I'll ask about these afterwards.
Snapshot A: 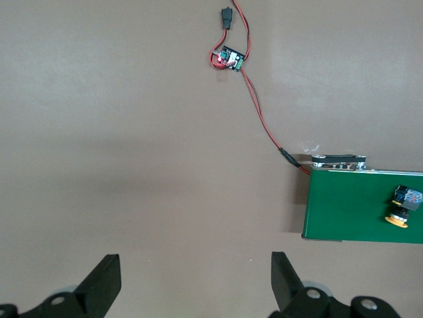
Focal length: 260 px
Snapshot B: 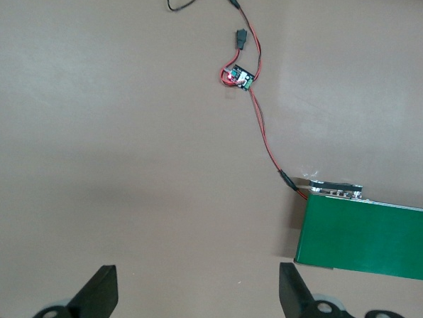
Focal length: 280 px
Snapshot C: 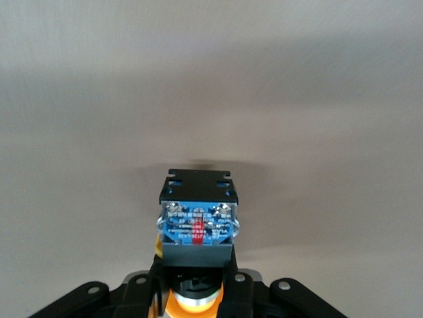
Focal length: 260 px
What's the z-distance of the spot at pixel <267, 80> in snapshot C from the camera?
5.1 inches
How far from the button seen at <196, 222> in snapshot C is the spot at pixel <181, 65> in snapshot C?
3.0 inches
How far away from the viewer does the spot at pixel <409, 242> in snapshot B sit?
21.7 inches
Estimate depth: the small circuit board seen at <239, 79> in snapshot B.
22.6 inches
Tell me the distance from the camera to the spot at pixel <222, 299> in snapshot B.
25.5 inches
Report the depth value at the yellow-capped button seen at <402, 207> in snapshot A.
20.2 inches
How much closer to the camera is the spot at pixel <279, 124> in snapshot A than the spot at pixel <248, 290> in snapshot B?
3.5 inches
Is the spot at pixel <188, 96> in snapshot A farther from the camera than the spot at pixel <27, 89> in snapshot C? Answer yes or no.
yes
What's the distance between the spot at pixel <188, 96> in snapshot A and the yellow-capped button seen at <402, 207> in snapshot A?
19.5 inches
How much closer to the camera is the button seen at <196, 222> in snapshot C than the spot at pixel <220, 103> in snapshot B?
18.8 inches
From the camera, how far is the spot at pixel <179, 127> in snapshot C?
5.5 inches
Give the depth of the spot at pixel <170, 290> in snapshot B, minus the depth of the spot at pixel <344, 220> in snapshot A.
4.7 inches
